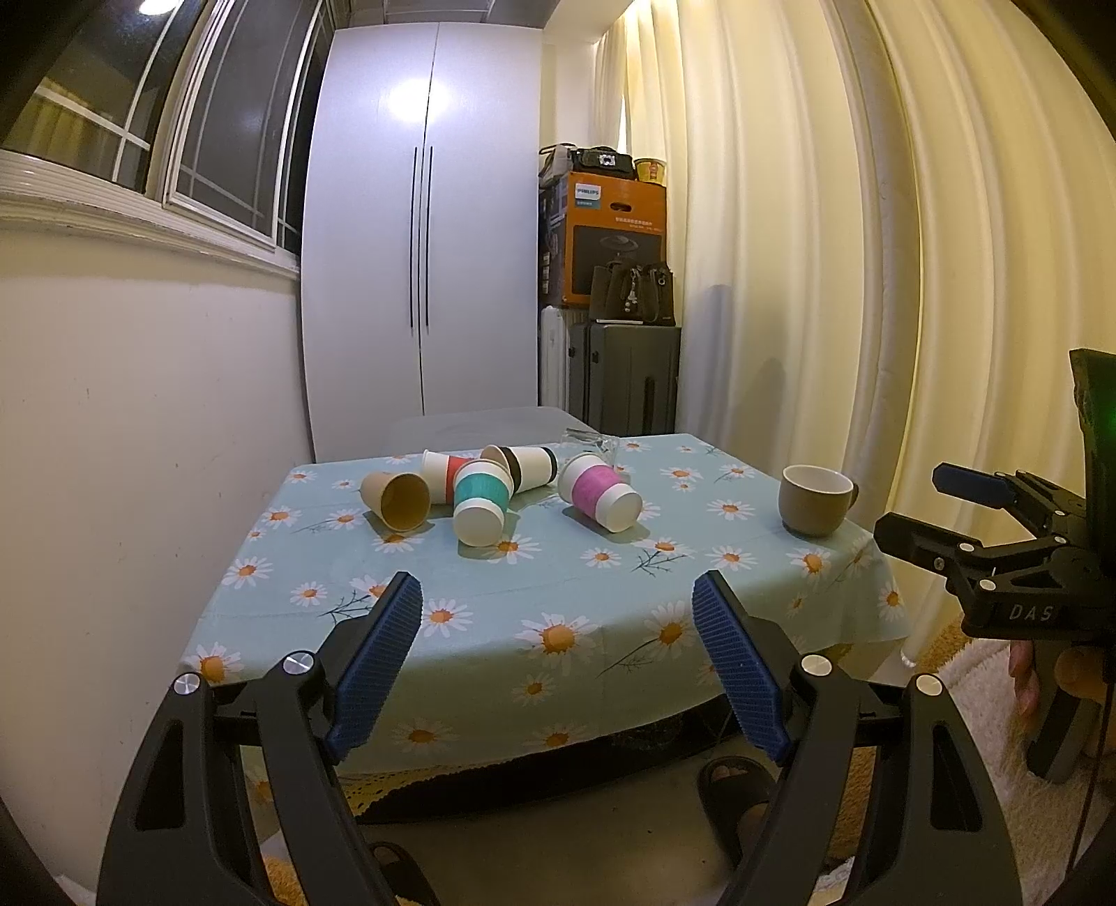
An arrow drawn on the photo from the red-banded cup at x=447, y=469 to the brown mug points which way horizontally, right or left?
right
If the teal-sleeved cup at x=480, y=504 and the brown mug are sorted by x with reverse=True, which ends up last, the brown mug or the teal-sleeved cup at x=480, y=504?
the teal-sleeved cup
